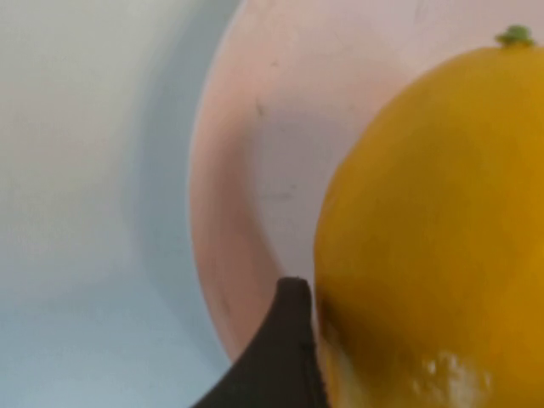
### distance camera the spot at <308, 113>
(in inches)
6.1 in.

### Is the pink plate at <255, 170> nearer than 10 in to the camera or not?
Yes.

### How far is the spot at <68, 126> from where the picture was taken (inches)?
6.7 in.

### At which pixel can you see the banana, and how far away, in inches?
I'd need a view that shows the banana, and this one doesn't.

